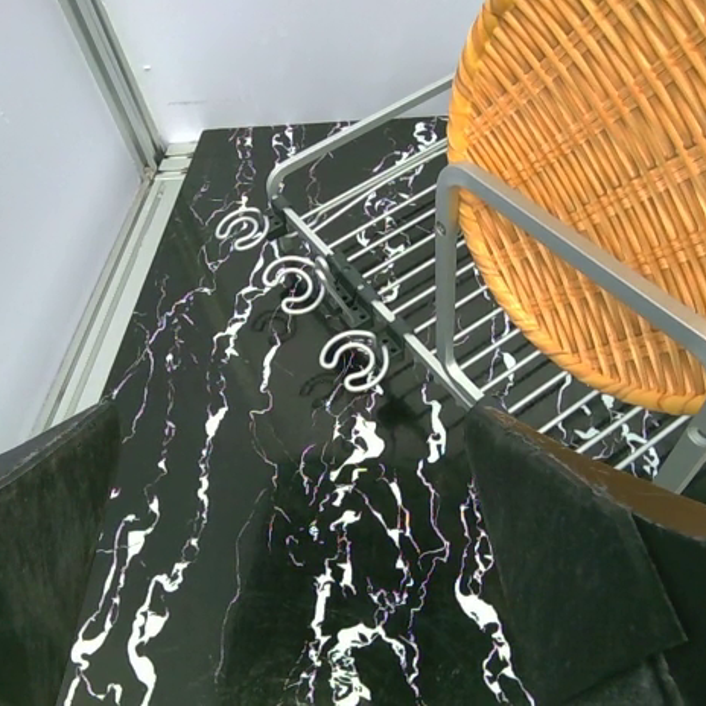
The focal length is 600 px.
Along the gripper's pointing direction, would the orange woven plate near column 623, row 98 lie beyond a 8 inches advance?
no
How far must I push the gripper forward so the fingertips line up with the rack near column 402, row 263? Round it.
13 inches
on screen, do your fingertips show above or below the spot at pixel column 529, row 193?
below
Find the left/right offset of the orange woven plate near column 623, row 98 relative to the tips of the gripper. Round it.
right: 4 inches
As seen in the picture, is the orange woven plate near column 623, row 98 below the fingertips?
no
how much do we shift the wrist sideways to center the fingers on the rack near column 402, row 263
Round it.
right: 4 inches
